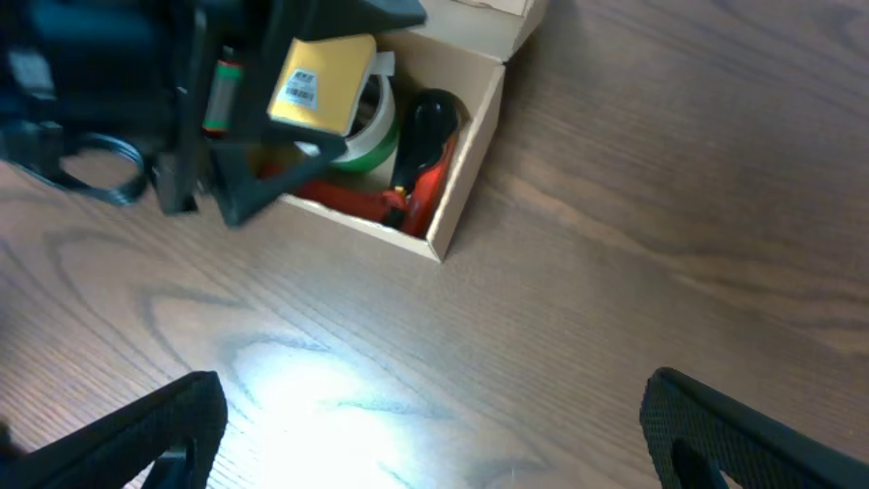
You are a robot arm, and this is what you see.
The side-to-side move that centers the gripper on the tape roll at [372, 144] is forty-seven millimetres left.
Along the gripper's pointing direction, the tape roll at [372, 144] lies ahead of the fingertips by two hundred sixty-nine millimetres.
